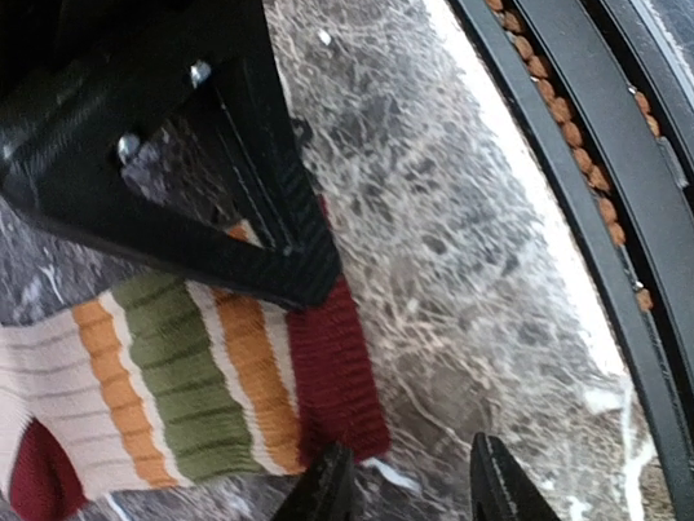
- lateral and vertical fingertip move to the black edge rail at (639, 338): 71 mm to the right, 5 mm up.
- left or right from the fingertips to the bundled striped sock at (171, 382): Left.
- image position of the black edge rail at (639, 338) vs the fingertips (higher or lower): Higher.
